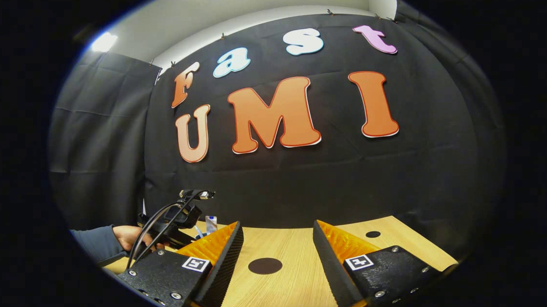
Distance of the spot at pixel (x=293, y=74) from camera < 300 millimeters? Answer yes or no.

No.

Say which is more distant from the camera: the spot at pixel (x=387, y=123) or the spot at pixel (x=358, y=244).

spot at pixel (x=387, y=123)

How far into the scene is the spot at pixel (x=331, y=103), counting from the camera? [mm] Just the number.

487

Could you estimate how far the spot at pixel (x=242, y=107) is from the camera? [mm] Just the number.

624

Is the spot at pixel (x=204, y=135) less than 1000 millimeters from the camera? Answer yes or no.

Yes.

